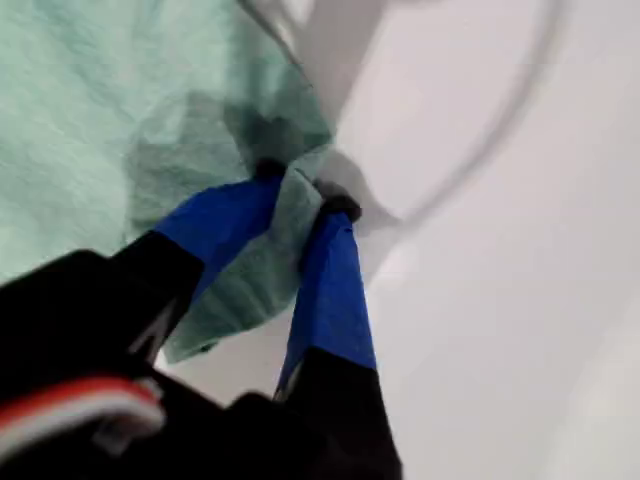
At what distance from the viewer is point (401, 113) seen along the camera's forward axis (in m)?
0.165

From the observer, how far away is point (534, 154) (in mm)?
165

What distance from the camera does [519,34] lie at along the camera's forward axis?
0.483ft

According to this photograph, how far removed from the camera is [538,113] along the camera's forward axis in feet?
0.518

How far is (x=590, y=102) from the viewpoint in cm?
15.4

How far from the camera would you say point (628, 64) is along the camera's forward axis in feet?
0.480

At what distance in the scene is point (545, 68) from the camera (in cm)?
15.1

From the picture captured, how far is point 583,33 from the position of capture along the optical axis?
0.144 m

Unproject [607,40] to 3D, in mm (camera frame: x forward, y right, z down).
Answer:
(144, 85, -58)

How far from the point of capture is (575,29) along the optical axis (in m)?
0.144

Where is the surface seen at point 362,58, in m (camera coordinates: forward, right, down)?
(0.158, 0.015, -0.058)
